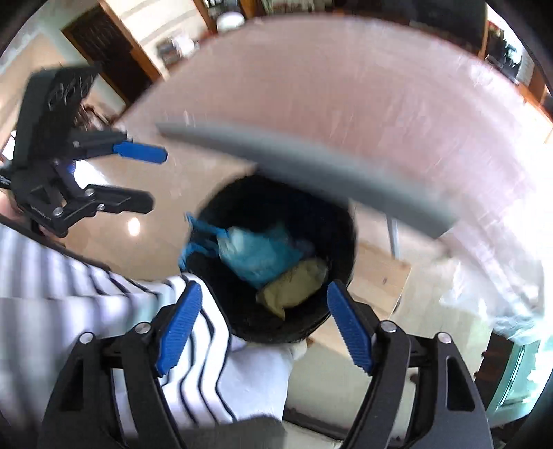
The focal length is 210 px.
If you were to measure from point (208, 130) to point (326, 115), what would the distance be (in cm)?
11.0

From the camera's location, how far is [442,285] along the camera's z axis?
0.85 meters

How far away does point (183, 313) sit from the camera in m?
0.09

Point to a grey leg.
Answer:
(393, 237)

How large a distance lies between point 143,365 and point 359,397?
114.0 centimetres

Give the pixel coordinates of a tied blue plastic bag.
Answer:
(259,256)

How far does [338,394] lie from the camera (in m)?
0.78

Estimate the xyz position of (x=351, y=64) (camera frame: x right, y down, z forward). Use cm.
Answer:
(10.6, -21.3, 18.9)

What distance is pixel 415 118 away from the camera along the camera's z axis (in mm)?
143

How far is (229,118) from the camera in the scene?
19.8cm

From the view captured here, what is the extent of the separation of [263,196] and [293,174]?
159 mm

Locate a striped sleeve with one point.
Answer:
[104, 294]

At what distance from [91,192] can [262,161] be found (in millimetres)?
137

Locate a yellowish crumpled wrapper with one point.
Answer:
(294, 287)

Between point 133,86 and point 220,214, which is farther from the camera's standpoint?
point 133,86

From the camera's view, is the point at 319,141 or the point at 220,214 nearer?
the point at 319,141

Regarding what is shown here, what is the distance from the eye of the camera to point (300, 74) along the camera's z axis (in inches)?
7.89

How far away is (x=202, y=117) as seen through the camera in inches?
8.37

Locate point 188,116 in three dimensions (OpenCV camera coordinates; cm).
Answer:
(-9.7, -14.5, 22.3)

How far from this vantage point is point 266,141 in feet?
0.49

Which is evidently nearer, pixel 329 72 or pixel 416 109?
pixel 416 109

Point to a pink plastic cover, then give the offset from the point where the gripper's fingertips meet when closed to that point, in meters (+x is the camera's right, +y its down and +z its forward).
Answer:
[346,86], offset (0.082, -0.192, 0.047)
